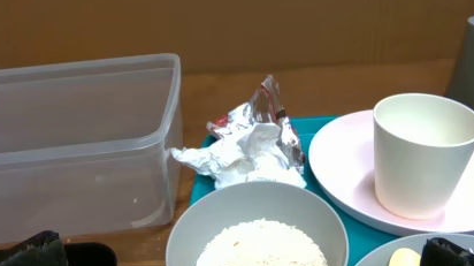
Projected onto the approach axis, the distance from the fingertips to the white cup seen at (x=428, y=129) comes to 209 millimetres.
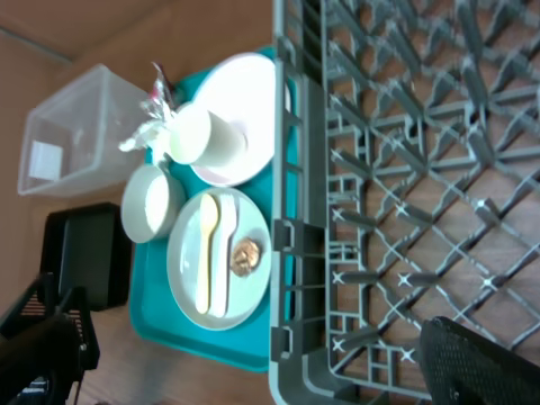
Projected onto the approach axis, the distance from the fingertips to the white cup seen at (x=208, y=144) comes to 348 millimetres.
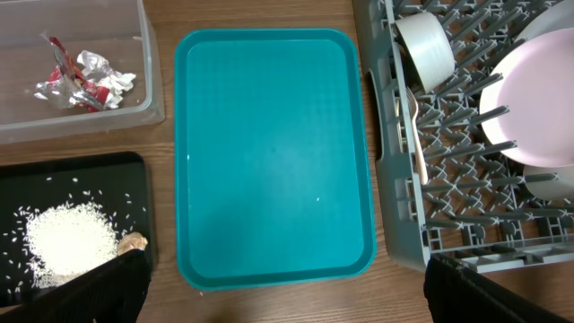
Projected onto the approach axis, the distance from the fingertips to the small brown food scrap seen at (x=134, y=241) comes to 254 millimetres.
